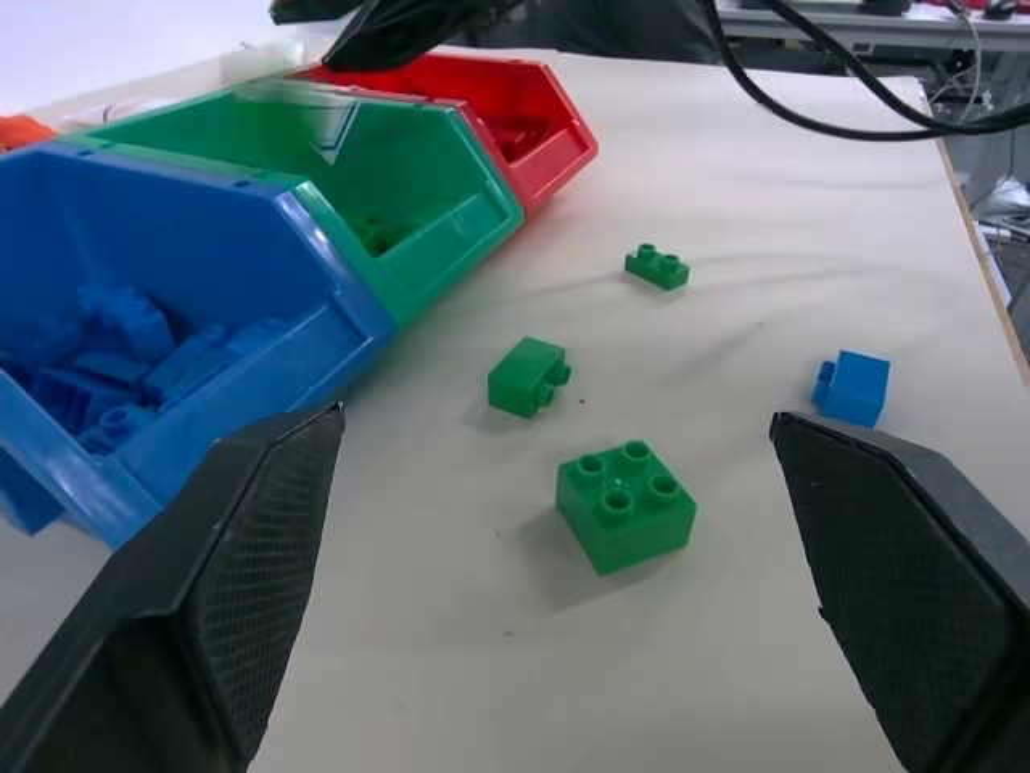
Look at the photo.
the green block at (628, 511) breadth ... 4 centimeters
